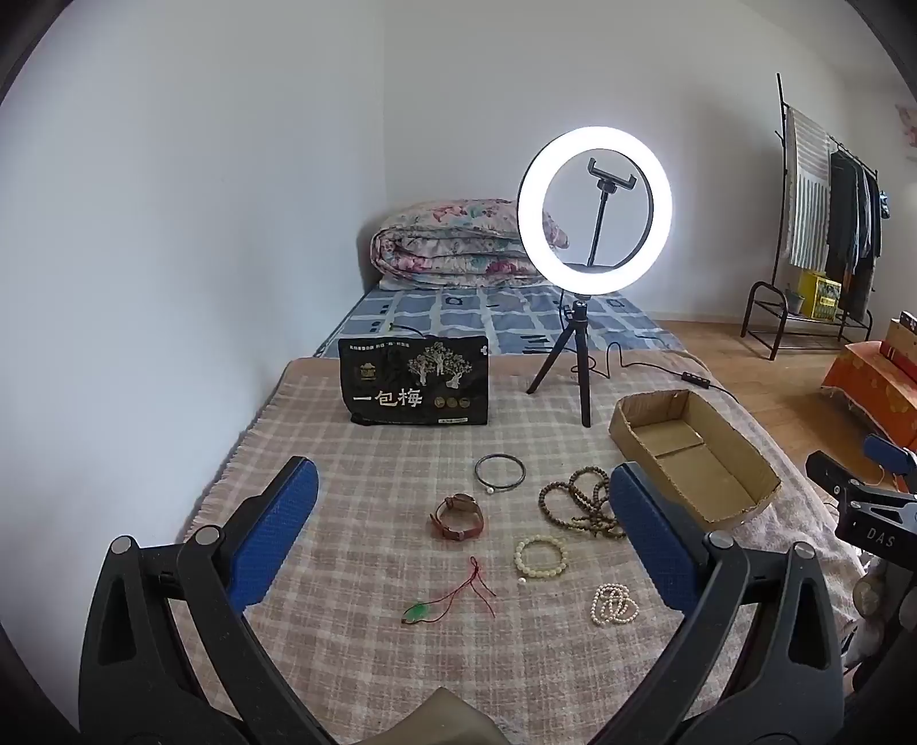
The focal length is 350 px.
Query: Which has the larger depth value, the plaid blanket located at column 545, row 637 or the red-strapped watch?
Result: Of the plaid blanket located at column 545, row 637 and the red-strapped watch, the camera is farther from the red-strapped watch.
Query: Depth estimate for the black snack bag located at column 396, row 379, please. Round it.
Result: The distance between the lens and the black snack bag located at column 396, row 379 is 0.55 metres.
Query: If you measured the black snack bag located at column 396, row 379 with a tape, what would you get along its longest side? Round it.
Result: The true length of the black snack bag located at column 396, row 379, not its pixel size, is 0.23 metres.
